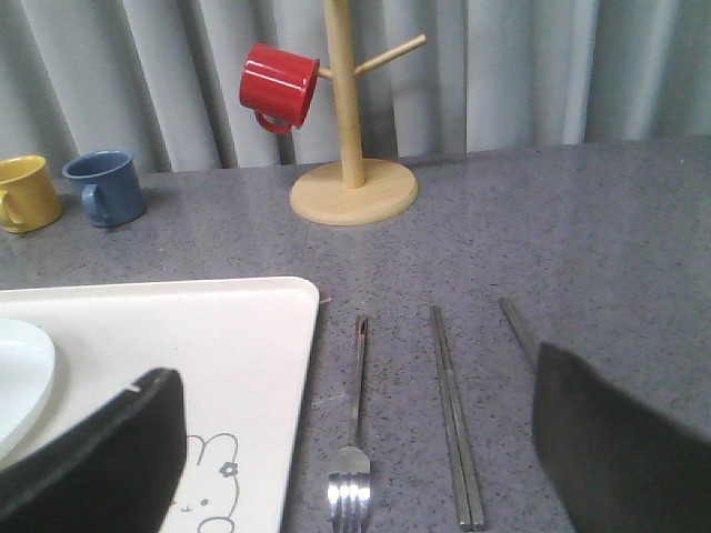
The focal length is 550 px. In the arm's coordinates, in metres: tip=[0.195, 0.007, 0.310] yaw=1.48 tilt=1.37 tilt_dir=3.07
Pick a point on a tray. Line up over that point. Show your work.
Tray: pixel (236, 338)
Where the gripper would land: below the image
Offset right in the image ≈ -0.125 m
Offset up in the image ≈ 0.258 m
Image right, in the arm's axes = (cos(yaw), sin(yaw)) = (cos(1.48), sin(1.48)) = (0.091, 0.996)
Image up, in the arm's axes = (-sin(yaw), cos(yaw)) = (-0.996, 0.091)
Move = offset right * image right + offset up * image up = -0.125 * (0.091, 0.996) + 0.258 * (-0.996, 0.091) = (-0.268, -0.101) m
Goal = tip + move = (0.195, 0.007) + (-0.268, -0.101) = (-0.073, -0.094) m
Length of the move = sqrt((-0.268)^2 + (-0.101)^2) = 0.286 m
Lined up before the move (within 0.02 m)? 0.286 >= 0.02, so no
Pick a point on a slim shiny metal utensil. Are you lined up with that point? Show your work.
Slim shiny metal utensil: pixel (470, 511)
Where the gripper would land: below the image
Offset right in the image ≈ 0.034 m
Offset up in the image ≈ 0.101 m
Image right, in the arm's axes = (cos(yaw), sin(yaw)) = (cos(1.48), sin(1.48)) = (0.091, 0.996)
Image up, in the arm's axes = (-sin(yaw), cos(yaw)) = (-0.996, 0.091)
Move = offset right * image right + offset up * image up = 0.034 * (0.091, 0.996) + 0.101 * (-0.996, 0.091) = (-0.098, 0.043) m
Goal = tip + move = (0.195, 0.007) + (-0.098, 0.043) = (0.097, 0.050) m
Length of the move = sqrt((-0.098)^2 + 0.043^2) = 0.107 m
Lined up (within 0.02 m)? 0.107 >= 0.02, so no
